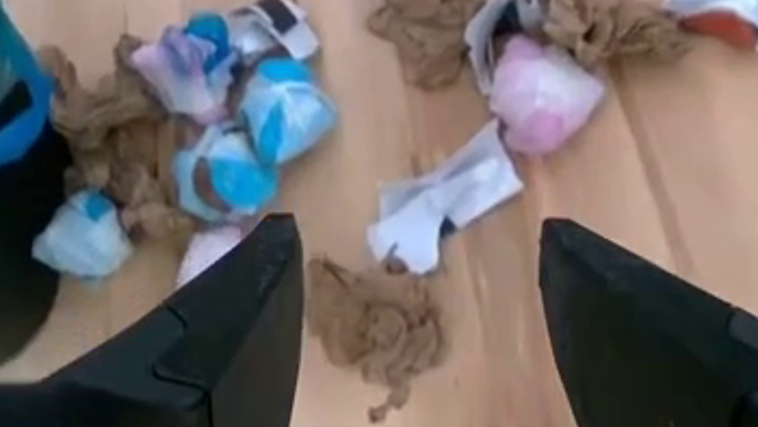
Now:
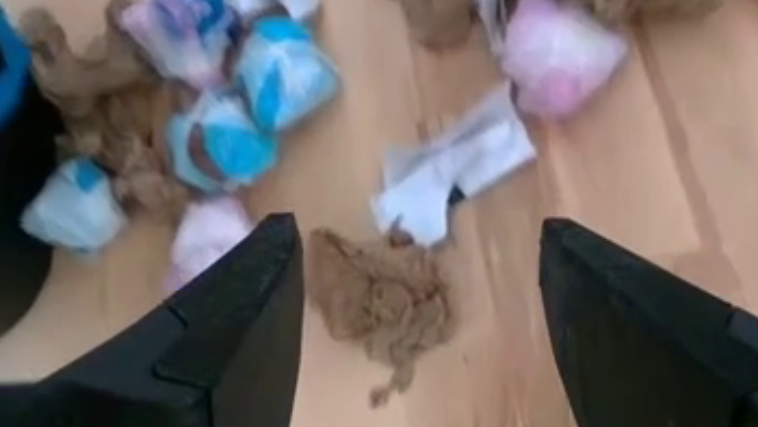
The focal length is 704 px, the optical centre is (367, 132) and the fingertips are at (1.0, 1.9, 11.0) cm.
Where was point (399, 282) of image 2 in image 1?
[394, 307]
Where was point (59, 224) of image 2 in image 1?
[69, 252]
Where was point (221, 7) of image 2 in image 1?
[226, 48]
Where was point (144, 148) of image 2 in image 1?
[150, 180]
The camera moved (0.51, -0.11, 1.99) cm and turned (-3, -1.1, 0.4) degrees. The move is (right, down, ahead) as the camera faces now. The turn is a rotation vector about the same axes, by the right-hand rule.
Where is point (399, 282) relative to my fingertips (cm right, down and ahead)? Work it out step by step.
Match in image 1: (394, 307)
Lens distortion: small, but the shift is too small to rely on once the turn is undone
Depth by eye ≈ 30.0 cm
Right of the camera = (x - centre x) · depth / focal length = (399 - 367) · 30.0 / 704 = 1.4 cm
Down from the camera = (y - centre y) · depth / focal length = (282 - 132) · 30.0 / 704 = 6.4 cm
Offset = (right, down, depth) - fingertips = (1.4, 6.4, 30.0) - (1.0, 1.9, 11.0) = (0.4, 4.5, 19.0) cm
Would the fingertips close on that exact spot? no
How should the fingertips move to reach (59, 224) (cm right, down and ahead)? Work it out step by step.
Match in image 1: (69, 252)
Lens distortion: small
Without the rotation = (69, 252) rotated by (3, 1.1, -0.4) degrees = (88, 216)
Disparity in x = 88 - 59 = 29 px
Pixels from centre = 88 - 367 = -279 px
Depth = (focal length · move right - pixels from centre · move ahead) / disparity = (704 · 0.51 - (-279) · 1.99) / 29 = (359.04 - (-555.21)) / 29 = 914.25 / 29 = 31.5 cm
Right of the camera = (x - centre x) · depth / focal length = (59 - 367) · 31.5 / 704 = -13.8 cm
Down from the camera = (y - centre y) · depth / focal length = (224 - 132) · 31.5 / 704 = 4.1 cm
Offset = (right, down, depth) - fingertips = (-13.8, 4.1, 31.5) - (1.0, 1.9, 11.0) = (-14.8, 2.2, 20.5) cm
Would the fingertips close on that exact spot? no
